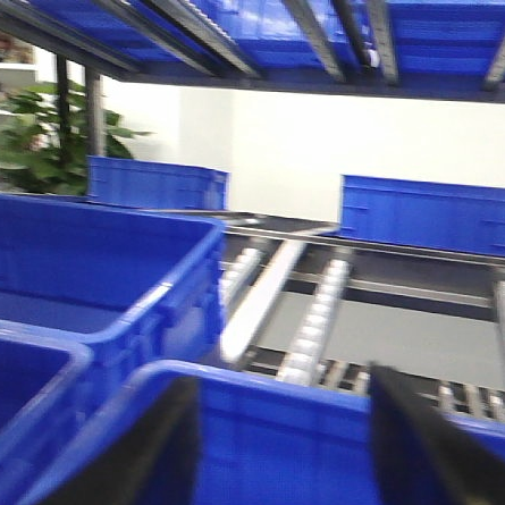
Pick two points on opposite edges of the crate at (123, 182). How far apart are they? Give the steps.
Real size ≈ 46.4 cm
Edge pixels: (90, 179), (224, 192)
Size in pixels = √((224 - 90)² + (192 - 179)²) = 135 px
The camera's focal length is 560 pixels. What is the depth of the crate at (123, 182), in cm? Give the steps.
Distance from the camera = focal length × real size / size in pixels = 560 × 46.4 / 135 = 192.5 cm
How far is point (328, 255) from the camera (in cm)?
109.7
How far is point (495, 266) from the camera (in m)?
1.028
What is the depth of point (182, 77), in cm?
211.2
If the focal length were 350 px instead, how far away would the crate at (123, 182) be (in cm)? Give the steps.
Distance from the camera = focal length × real size / size in pixels = 350 × 46.4 / 135 = 120.3 cm
